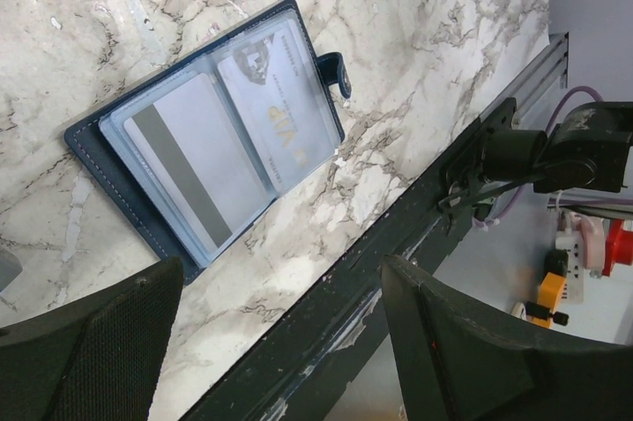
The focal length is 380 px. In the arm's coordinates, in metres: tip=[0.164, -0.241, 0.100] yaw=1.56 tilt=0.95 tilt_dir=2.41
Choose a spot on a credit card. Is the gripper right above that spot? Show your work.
Credit card: pixel (269, 78)
Where the gripper would land: (185, 228)
Error right in the image ≈ 0.058 m
Error up in the image ≈ 0.082 m
Image right, in the arm's axes = (cos(yaw), sin(yaw)) = (cos(1.56), sin(1.56)) = (0.011, 1.000)
Image up, in the arm's axes = (-sin(yaw), cos(yaw)) = (-1.000, 0.011)
Move = error right × image right + error up × image up = 0.058 × (0.011, 1.000) + 0.082 × (-1.000, 0.011) = (-0.081, 0.059) m
New position = tip + move = (0.164, -0.241) + (-0.081, 0.059) = (0.083, -0.182) m
Length of the move = √((-0.081)² + 0.059²) = 0.100 m
Lined up (within 0.02 m)? 0.100 ≥ 0.02, so no
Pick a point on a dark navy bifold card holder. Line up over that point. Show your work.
Dark navy bifold card holder: pixel (92, 141)
Where the gripper would land: (185, 228)
Error right in the image ≈ -0.040 m
Error up in the image ≈ 0.047 m
Image right, in the arm's axes = (cos(yaw), sin(yaw)) = (cos(1.56), sin(1.56)) = (0.011, 1.000)
Image up, in the arm's axes = (-sin(yaw), cos(yaw)) = (-1.000, 0.011)
Move = error right × image right + error up × image up = -0.040 × (0.011, 1.000) + 0.047 × (-1.000, 0.011) = (-0.047, -0.039) m
New position = tip + move = (0.164, -0.241) + (-0.047, -0.039) = (0.117, -0.280) m
Length of the move = √((-0.047)² + (-0.039)²) = 0.061 m
Lined up already (within 0.02 m)? 0.061 ≥ 0.02, so no
